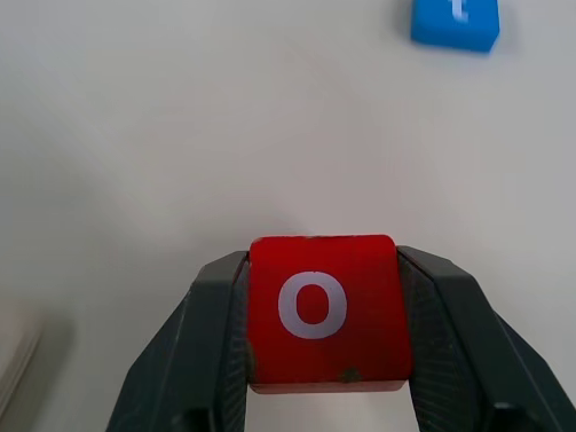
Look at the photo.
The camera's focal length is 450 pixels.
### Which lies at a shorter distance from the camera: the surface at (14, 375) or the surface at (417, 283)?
The surface at (417, 283).

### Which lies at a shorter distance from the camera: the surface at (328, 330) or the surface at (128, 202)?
The surface at (328, 330).

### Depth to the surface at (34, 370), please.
~11.2 cm.

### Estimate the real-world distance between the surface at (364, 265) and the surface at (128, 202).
~7.7 cm.

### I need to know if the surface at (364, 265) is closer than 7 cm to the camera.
No.

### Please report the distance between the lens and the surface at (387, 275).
~9.4 cm.

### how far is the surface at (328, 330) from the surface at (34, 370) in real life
~7.7 cm.

